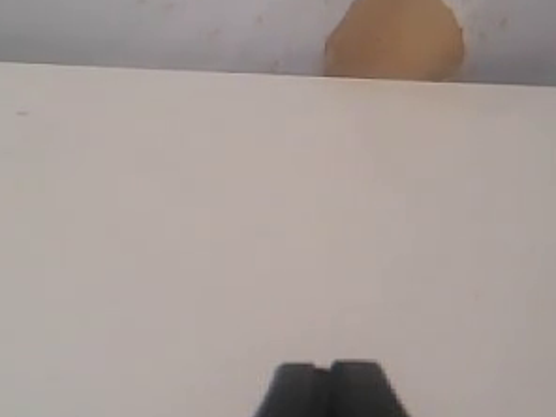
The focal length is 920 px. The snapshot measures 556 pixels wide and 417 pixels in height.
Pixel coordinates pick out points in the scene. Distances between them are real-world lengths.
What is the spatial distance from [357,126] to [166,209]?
17.5cm

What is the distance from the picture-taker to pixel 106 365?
428 millimetres

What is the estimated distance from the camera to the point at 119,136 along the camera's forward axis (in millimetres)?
647

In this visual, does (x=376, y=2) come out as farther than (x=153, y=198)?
Yes

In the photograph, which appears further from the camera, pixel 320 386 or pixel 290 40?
pixel 290 40

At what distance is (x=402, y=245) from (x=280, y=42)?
30.9 cm

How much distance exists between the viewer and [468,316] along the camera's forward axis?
18.07 inches

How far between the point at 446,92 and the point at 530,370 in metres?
0.341

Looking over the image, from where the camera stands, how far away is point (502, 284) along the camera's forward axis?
484 mm

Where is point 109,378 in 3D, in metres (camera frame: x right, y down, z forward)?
(-0.075, 0.075, 0.420)

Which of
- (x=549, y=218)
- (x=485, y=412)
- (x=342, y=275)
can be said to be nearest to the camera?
(x=485, y=412)

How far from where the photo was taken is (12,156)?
2.025 feet

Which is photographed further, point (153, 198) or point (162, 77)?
point (162, 77)

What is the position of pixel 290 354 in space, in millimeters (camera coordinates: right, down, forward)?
(6, 68, 434)

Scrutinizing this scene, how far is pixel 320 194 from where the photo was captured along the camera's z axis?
1.872 feet

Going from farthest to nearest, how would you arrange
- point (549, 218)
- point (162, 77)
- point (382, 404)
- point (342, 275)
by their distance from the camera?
1. point (162, 77)
2. point (549, 218)
3. point (342, 275)
4. point (382, 404)

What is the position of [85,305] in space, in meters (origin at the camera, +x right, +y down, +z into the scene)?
(-0.096, 0.048, 0.468)

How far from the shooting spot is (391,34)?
0.759 m

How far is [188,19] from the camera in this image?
772 mm

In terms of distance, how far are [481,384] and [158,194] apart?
0.242 meters

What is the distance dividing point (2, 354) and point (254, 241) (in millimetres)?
150

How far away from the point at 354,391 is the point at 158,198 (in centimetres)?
46.9

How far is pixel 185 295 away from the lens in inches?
18.75
